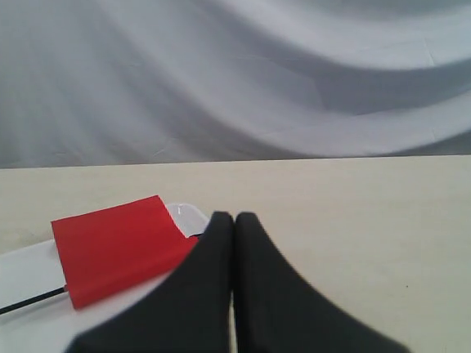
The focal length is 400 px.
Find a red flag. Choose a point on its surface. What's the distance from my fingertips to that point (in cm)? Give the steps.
Where the fingertips would meet: pixel (229, 254), depth: about 12.0 cm
Red flag: pixel (113, 248), depth: about 46.0 cm
Forward = object depth - fingertip depth = 46.0 - 12.0 = 34.0 cm
Right of the fingertips: about -12.7 cm
Down from the fingertips: about 8.9 cm
Total distance = sqrt(forward^2 + right^2 + down^2) = sqrt(34.0^2 + (-12.7)^2 + 8.9^2) = 37.4 cm
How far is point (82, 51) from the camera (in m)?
0.718
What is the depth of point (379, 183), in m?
0.625
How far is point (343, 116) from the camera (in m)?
0.779
